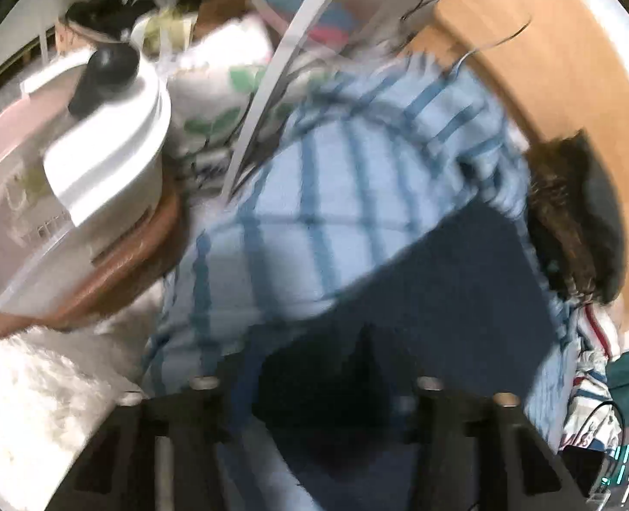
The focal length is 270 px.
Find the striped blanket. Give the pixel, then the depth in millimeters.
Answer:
(342, 193), 200 millimeters

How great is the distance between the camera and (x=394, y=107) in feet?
0.768

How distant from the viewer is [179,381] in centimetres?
13.4

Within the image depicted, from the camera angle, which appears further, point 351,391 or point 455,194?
point 455,194

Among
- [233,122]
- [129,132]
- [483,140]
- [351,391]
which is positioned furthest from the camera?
[233,122]

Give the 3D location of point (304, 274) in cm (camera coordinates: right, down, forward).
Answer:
(-0.7, 1.2, 16.7)

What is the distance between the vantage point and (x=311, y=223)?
0.611 feet

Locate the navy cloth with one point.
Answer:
(450, 295)

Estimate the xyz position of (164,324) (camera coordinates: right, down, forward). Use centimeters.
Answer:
(-10.3, 4.7, 15.7)

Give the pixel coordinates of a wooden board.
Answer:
(557,76)

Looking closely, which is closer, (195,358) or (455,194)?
(195,358)

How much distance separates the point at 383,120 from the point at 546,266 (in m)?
0.436

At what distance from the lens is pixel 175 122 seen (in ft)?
0.944

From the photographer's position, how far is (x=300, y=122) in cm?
29.6

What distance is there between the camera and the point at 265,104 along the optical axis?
0.337 m

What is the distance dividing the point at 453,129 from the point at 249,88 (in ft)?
0.869

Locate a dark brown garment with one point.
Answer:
[570,226]

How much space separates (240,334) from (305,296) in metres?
0.045

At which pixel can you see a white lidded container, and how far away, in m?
[104,140], 0.142 m

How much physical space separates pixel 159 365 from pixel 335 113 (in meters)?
0.283

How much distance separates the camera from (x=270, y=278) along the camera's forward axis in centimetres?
16.4

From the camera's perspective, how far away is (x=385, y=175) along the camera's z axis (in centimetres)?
22.2
